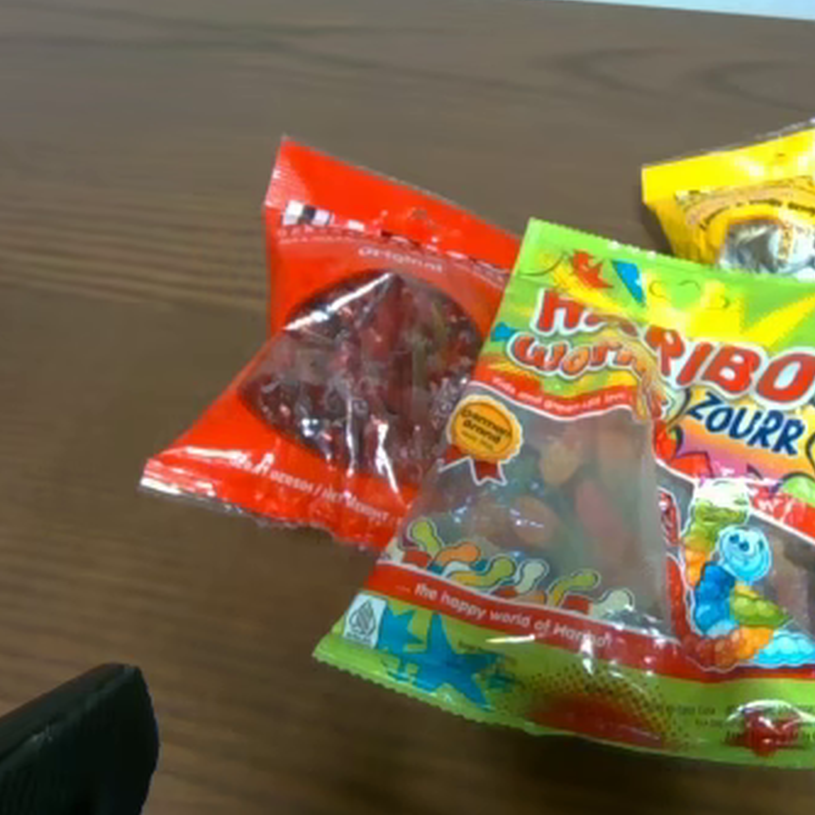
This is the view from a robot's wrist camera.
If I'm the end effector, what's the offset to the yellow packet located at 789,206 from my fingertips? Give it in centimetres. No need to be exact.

To get to the yellow packet located at 789,206: 11 centimetres to the right, 1 centimetre up and 26 centimetres forward.

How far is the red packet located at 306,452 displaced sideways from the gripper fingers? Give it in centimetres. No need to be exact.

From here, 6 centimetres to the left.

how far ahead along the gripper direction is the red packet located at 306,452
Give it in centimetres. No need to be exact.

It's 13 centimetres.

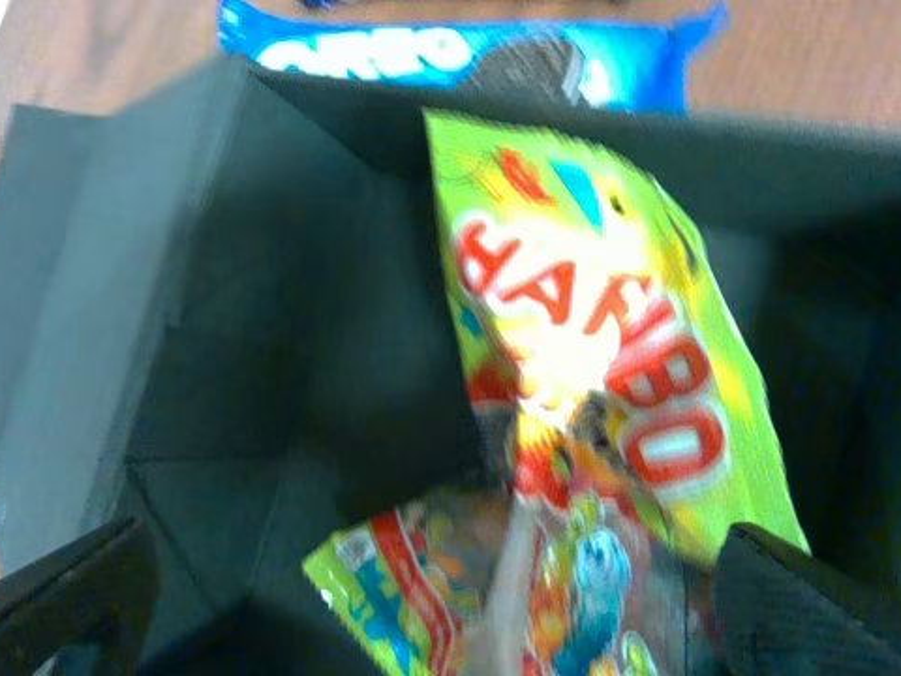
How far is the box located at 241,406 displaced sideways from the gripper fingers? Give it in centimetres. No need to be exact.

From here, 6 centimetres to the left.

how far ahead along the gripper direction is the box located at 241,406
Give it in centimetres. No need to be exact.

It's 10 centimetres.

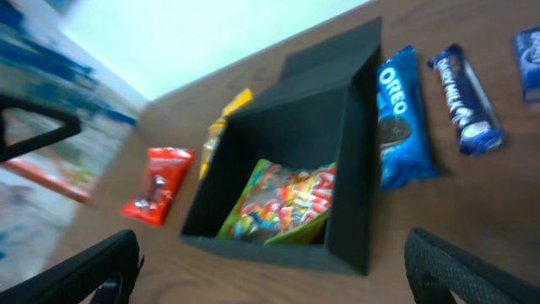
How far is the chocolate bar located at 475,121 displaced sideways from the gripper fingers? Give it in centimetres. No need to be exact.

From here, 19 centimetres to the right.

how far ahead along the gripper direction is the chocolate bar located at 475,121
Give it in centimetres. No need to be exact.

It's 16 centimetres.

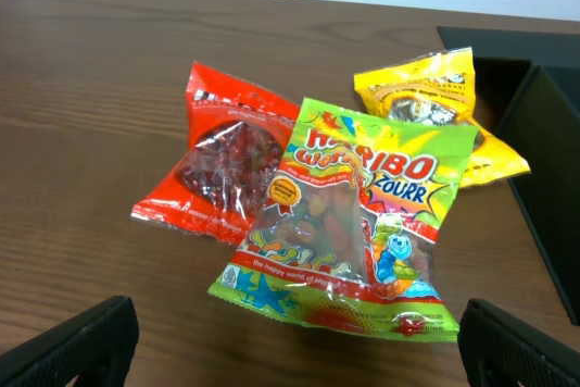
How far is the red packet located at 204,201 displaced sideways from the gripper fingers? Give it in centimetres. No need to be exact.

From here, 6 centimetres to the left.

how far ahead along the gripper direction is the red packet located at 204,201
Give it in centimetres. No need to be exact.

It's 13 centimetres.

